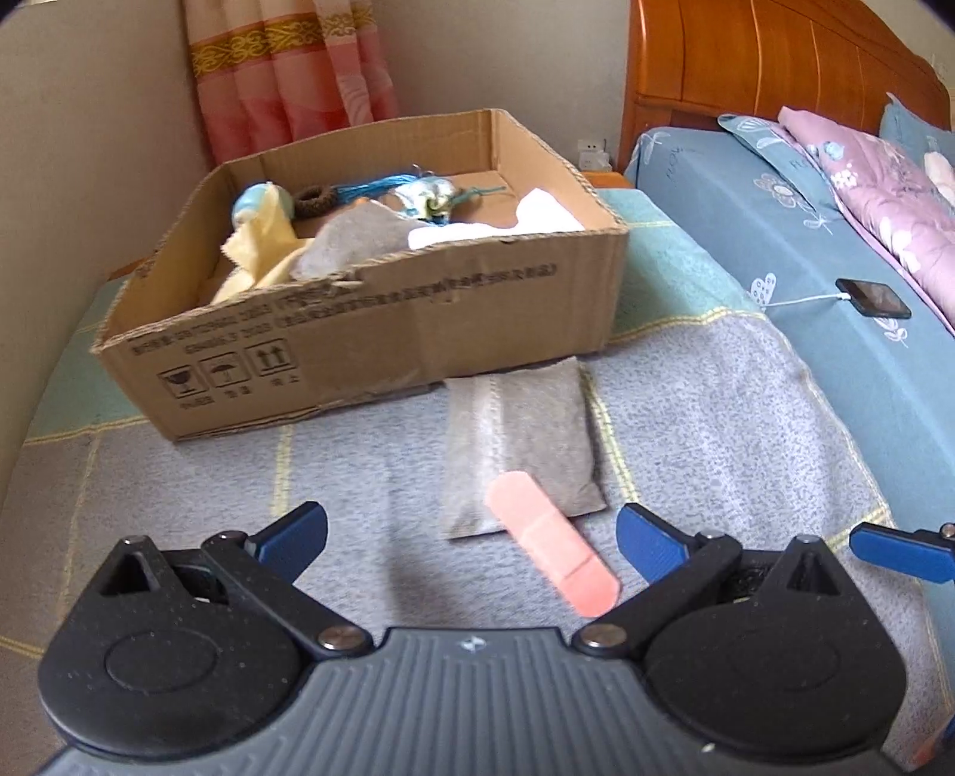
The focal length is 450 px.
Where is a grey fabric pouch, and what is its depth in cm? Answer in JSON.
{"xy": [520, 442], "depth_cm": 18.3}
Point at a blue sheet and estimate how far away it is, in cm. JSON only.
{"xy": [836, 311], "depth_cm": 44.7}
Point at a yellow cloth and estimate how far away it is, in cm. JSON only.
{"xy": [263, 251], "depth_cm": 25.2}
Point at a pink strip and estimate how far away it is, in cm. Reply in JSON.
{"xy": [553, 541], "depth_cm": 16.2}
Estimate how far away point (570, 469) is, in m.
0.177
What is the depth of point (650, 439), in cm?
19.8
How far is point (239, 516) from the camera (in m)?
0.180
